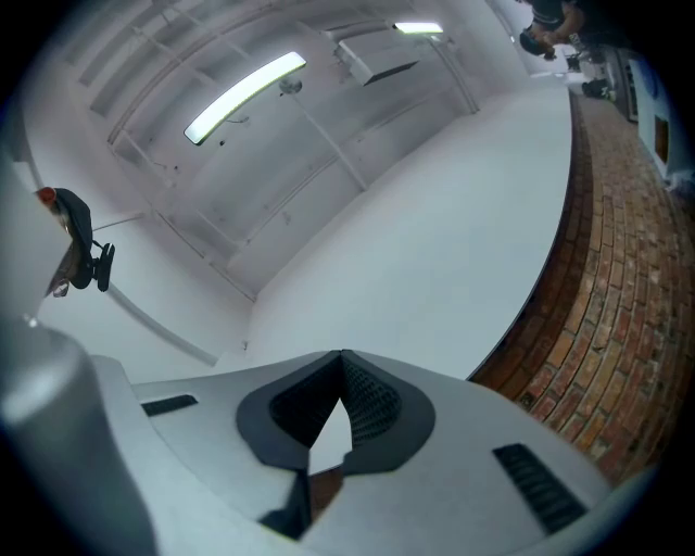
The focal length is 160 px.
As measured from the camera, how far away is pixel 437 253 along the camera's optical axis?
58.4 centimetres

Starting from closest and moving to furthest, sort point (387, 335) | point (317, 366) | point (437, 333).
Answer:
point (317, 366) → point (437, 333) → point (387, 335)

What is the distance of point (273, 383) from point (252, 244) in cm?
175.5

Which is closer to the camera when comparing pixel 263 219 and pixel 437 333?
pixel 437 333

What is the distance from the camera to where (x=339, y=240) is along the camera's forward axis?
4.014ft

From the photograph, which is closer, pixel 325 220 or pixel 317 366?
pixel 317 366

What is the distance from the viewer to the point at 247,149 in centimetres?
131.4

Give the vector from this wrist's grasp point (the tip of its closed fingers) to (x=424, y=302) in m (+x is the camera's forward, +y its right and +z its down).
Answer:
(0.395, 0.265, 0.043)

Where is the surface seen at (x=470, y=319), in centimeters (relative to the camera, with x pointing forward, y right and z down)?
(37.2, 33.9, 12.6)

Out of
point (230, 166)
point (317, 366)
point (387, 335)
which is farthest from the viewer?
point (230, 166)

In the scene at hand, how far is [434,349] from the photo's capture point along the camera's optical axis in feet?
1.282

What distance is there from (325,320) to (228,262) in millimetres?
1488

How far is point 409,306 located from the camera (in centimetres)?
52.6

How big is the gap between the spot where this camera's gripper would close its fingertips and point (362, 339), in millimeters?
497

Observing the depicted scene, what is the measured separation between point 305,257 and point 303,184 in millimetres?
747

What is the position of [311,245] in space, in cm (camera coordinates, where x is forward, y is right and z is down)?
(157.0, -32.8, -26.4)

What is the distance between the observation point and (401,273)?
64.3 centimetres

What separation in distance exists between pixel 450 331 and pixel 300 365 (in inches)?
17.83

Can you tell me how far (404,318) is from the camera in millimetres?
512

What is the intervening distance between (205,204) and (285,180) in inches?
35.78

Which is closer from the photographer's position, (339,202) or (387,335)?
(387,335)

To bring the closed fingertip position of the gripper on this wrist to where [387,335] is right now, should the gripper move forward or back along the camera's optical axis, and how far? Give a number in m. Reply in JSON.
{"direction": "forward", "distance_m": 0.407}

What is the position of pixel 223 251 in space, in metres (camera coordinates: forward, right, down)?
(1.608, -1.375, -0.245)

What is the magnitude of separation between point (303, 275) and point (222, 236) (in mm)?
1154

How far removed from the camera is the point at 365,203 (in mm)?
1393

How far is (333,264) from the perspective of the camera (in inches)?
41.04

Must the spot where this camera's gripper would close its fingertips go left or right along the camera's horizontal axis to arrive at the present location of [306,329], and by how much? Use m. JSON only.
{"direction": "left", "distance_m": 0.186}
